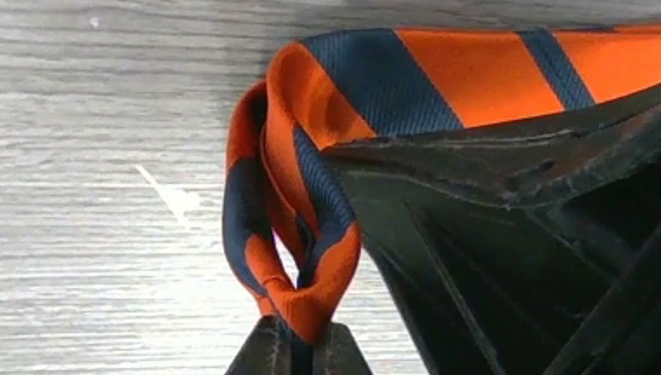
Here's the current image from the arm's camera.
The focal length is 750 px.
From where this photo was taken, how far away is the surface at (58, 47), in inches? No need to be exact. 7
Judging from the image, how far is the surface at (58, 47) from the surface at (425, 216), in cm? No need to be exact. 10
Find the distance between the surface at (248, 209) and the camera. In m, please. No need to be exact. 0.15
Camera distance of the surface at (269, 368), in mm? 111
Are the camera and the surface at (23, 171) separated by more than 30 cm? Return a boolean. false
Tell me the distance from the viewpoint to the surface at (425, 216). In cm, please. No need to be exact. 15
